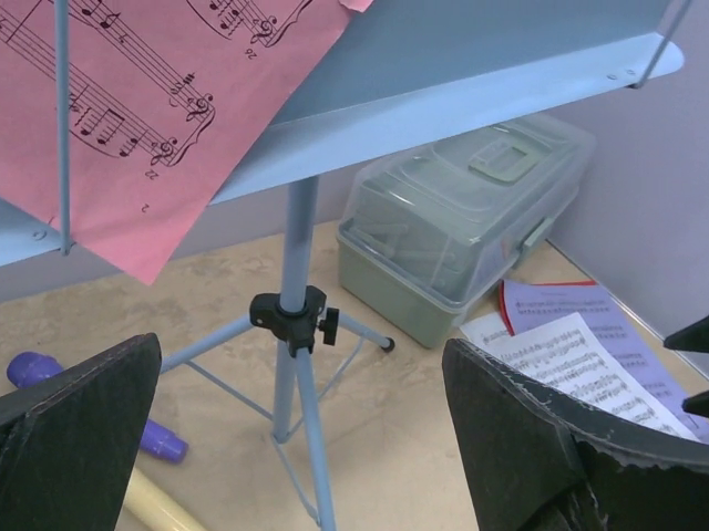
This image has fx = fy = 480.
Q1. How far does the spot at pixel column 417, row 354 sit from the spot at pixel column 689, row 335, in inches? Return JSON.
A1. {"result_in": 12.5}

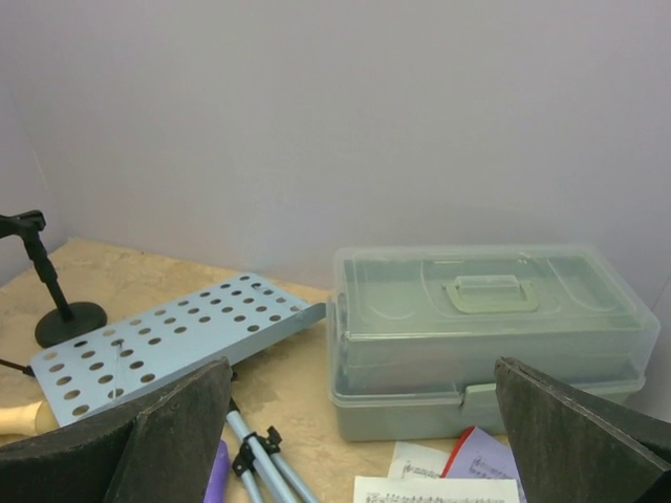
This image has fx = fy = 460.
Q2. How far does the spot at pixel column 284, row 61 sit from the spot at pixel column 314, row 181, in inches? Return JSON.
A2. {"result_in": 7.8}

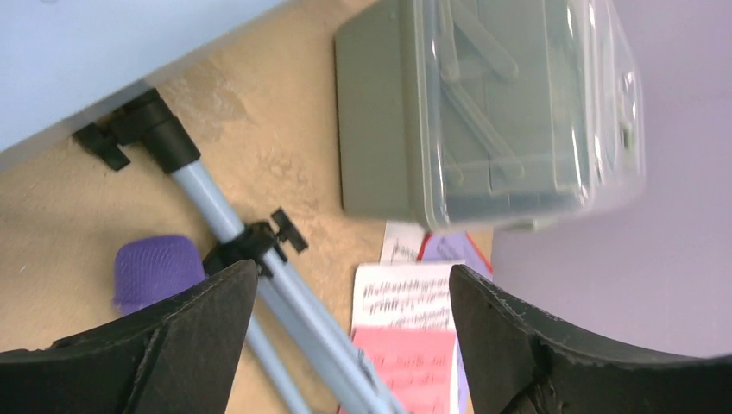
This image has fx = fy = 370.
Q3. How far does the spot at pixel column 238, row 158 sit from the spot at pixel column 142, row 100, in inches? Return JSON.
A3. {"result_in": 3.3}

